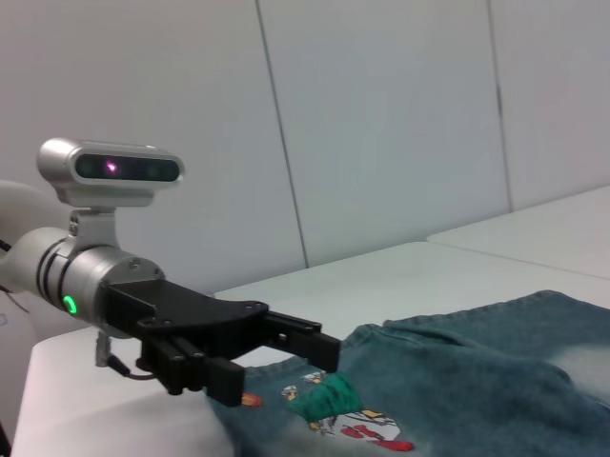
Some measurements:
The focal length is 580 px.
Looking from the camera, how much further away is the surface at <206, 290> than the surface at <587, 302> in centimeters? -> About 30.0 centimetres.
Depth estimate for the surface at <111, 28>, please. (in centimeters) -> About 77.3 centimetres.
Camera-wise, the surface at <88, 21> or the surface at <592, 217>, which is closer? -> The surface at <88, 21>.
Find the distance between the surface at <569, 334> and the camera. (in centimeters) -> About 48.4 centimetres.
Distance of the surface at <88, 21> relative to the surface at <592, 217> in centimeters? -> About 77.7 centimetres.
